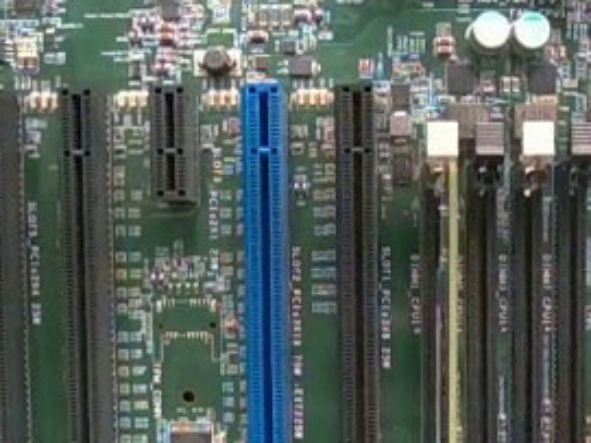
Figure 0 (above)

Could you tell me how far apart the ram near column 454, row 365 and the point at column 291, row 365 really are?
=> approx. 3.8 cm
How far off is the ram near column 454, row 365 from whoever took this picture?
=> approx. 18.7 cm
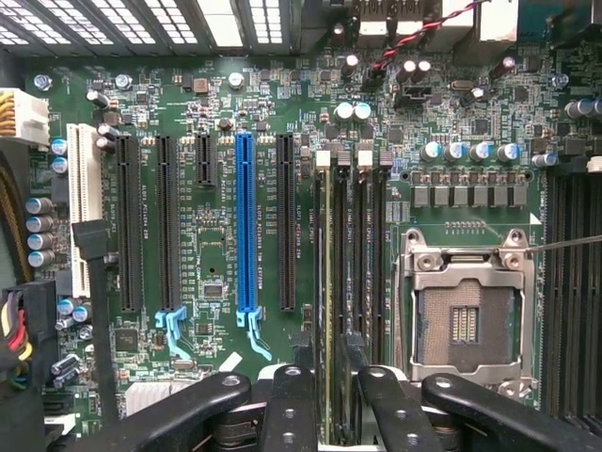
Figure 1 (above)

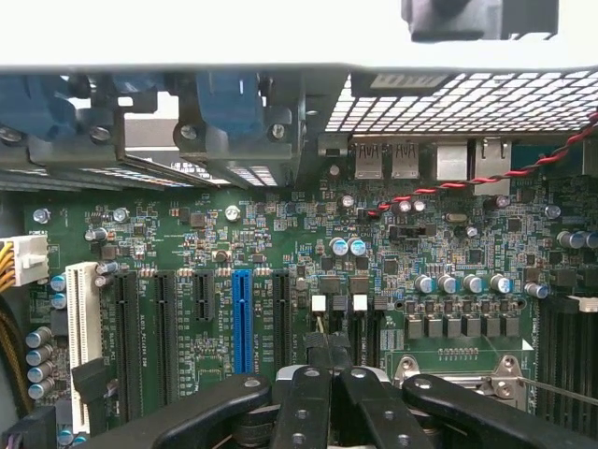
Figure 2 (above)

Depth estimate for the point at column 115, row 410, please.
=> approx. 20.0 cm
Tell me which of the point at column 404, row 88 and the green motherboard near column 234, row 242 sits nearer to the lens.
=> the point at column 404, row 88
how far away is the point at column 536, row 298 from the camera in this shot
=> approx. 20.0 cm
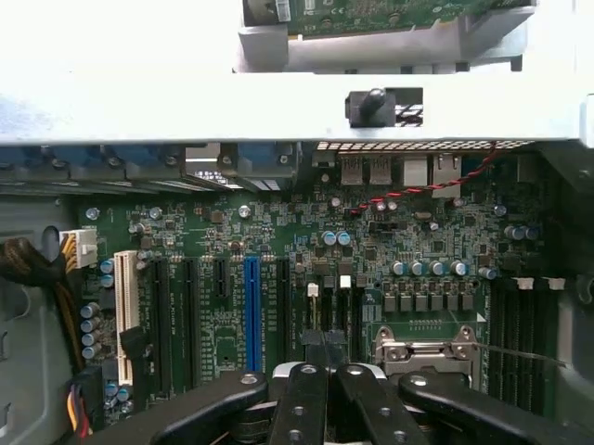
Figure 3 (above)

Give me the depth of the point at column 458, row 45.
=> approx. 25.6 cm
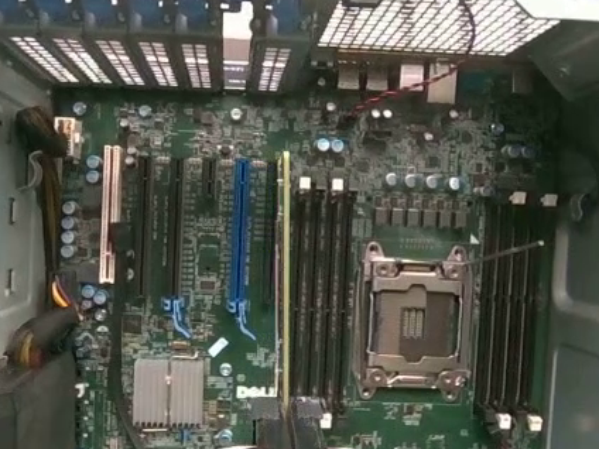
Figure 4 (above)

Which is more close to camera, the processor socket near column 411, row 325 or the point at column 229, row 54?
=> the point at column 229, row 54
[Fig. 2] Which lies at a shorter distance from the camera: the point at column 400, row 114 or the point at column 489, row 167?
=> the point at column 400, row 114
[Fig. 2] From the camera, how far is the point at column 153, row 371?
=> approx. 19.9 cm
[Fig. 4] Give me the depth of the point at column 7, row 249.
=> approx. 28.2 cm
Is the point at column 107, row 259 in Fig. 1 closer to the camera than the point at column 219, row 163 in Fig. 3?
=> no
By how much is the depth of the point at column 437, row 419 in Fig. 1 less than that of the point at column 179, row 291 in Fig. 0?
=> 11.2 cm
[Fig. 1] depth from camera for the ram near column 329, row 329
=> approx. 19.8 cm
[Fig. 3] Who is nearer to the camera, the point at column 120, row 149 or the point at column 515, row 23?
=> the point at column 120, row 149
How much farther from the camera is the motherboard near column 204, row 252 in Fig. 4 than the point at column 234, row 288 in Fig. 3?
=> 10.8 cm
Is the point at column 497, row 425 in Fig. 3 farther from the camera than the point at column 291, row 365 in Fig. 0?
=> no
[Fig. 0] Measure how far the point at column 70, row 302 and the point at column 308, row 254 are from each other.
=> approx. 5.6 cm
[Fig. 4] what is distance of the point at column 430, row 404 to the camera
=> approx. 37.2 cm
